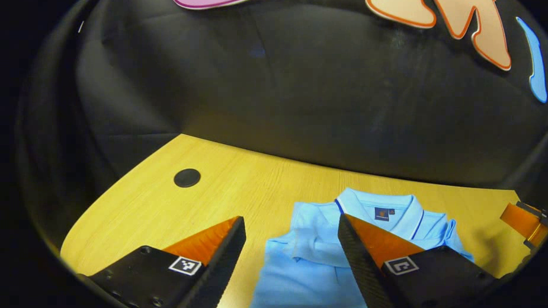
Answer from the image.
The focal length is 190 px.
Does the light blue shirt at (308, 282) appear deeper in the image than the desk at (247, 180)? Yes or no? no
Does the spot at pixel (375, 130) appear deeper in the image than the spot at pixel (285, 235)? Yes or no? yes
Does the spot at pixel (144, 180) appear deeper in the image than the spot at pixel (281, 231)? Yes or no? yes
